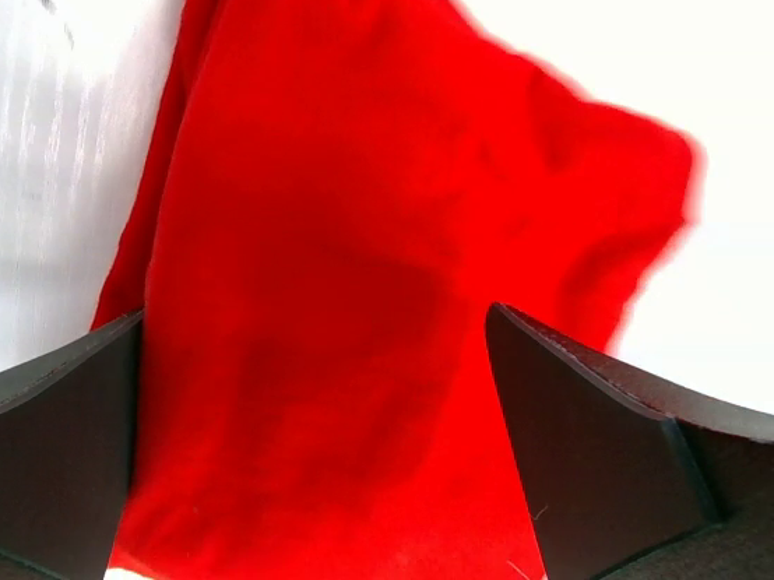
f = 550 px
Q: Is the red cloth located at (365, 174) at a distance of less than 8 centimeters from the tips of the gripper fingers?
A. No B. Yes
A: B.
